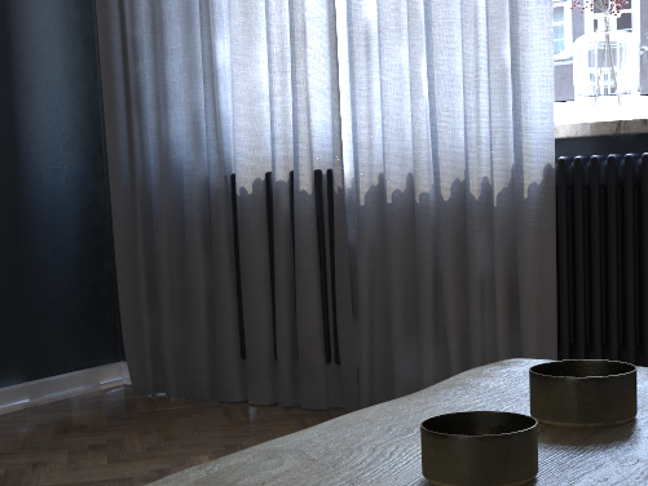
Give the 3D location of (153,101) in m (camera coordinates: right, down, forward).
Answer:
(-0.56, -0.46, 3.81)

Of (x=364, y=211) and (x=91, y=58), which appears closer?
(x=364, y=211)

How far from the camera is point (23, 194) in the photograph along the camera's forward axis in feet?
12.7

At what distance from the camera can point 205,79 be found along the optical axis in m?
3.68

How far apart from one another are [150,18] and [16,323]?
3.60 ft

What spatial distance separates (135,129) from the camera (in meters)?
3.88

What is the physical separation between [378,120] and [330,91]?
20 cm

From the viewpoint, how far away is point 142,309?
3.90m

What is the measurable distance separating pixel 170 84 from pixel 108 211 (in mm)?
627

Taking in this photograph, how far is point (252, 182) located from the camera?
362 centimetres

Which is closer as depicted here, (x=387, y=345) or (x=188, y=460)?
(x=188, y=460)

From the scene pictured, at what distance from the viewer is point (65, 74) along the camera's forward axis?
13.3ft

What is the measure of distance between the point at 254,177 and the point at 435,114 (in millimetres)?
690

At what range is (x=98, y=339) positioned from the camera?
13.6ft

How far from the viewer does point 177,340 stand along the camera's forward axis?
3.88 m

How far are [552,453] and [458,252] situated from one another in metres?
2.56

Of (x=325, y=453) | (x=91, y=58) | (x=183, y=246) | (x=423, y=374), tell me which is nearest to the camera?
(x=325, y=453)

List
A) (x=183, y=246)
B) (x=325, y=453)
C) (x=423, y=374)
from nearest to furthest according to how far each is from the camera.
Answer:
(x=325, y=453), (x=423, y=374), (x=183, y=246)

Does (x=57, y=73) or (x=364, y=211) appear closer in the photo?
(x=364, y=211)

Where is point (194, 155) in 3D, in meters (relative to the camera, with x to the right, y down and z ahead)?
(-0.42, -0.28, 3.74)

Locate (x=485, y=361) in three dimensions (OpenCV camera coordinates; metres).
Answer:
(0.45, 0.33, 3.19)

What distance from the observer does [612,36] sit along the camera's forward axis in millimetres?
3108

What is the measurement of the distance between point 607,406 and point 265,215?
9.64ft
